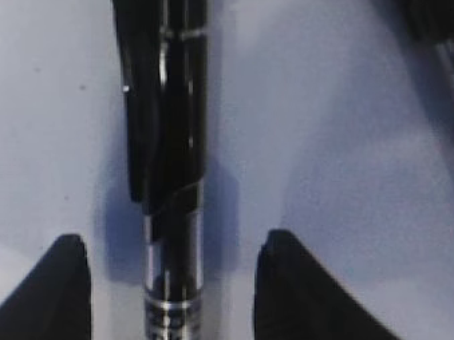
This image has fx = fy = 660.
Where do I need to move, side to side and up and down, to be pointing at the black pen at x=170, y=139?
0.001m to the right; 0.023m up
